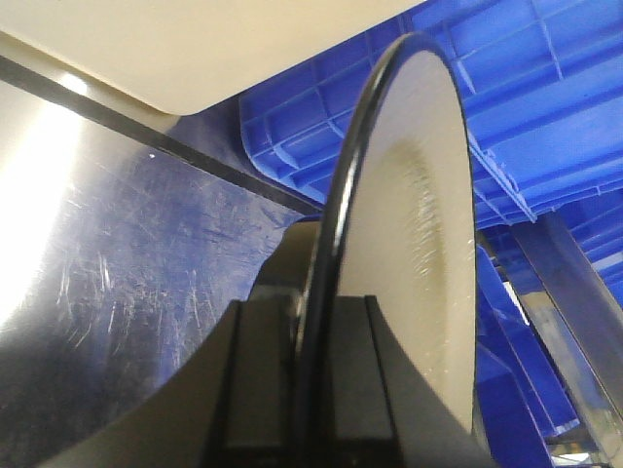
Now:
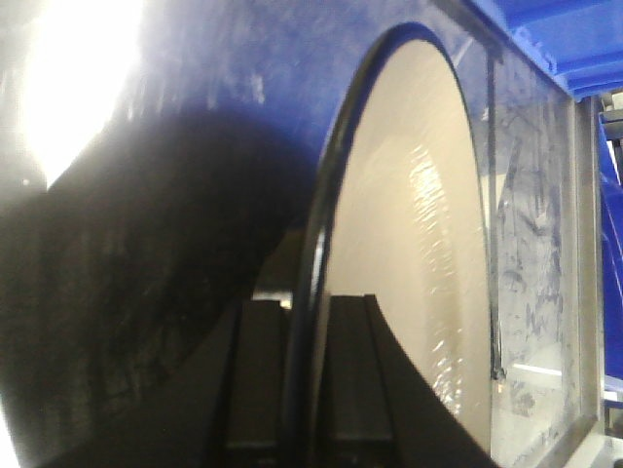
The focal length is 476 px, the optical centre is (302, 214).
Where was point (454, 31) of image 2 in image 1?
[287, 213]
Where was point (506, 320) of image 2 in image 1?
hidden
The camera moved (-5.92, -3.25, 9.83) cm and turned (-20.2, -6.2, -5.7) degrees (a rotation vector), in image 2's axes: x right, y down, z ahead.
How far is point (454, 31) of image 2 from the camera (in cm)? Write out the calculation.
Same point in image 1: (287, 213)
Lens distortion: small
With the camera's turn undone = (287, 213) rotated by (20.2, 6.2, 5.7) degrees = (349, 39)
Parallax in x = 349 - 454 = -105 px
Pixels from centre = 349 - 302 = 47 px
Depth = (focal length * move right - pixels from centre * move ahead) / parallax = (476 * (-5.92) - 47 * 9.83) / (-105) = (-2817.92 - 462.01) / (-105) = -3279.93 / (-105) = 31.2 cm
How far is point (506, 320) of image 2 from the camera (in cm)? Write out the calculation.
Same point in image 1: hidden, so can't triangulate
Estimated depth: about 40.5 cm
